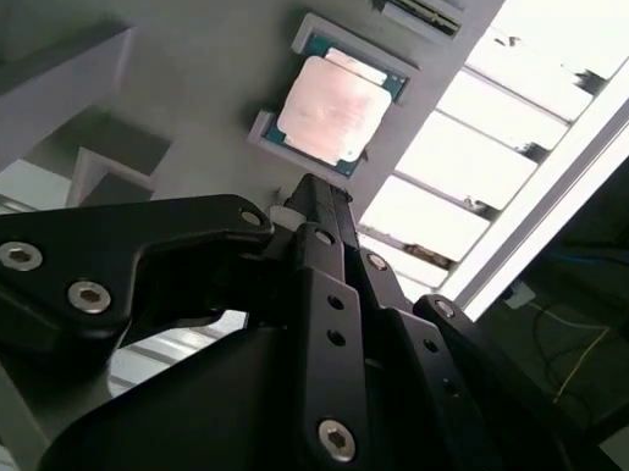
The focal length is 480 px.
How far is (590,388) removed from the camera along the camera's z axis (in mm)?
1557

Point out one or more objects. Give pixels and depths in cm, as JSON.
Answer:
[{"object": "cpu", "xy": [335, 106], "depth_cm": 22.0}]

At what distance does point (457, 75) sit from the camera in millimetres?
233

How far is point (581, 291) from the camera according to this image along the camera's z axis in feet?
4.272

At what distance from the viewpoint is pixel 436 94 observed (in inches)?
9.13

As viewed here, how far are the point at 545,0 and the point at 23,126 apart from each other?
8.56 inches

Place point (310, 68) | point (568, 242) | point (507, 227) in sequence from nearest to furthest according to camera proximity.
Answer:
point (310, 68), point (507, 227), point (568, 242)

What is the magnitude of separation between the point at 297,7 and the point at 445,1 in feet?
0.209

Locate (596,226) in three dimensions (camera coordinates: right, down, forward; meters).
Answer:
(0.670, -0.022, 1.182)

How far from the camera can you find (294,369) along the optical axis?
73 millimetres

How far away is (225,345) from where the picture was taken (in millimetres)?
80

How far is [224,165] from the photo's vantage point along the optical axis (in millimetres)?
251

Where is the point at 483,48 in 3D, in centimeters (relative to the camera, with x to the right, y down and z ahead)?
(7.8, -8.7, 22.7)

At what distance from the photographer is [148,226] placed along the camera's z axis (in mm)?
91

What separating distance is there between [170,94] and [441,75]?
0.129 meters

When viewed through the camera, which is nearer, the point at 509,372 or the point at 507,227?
the point at 509,372

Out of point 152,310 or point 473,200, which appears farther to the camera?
point 473,200

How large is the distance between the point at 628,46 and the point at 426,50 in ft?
0.308
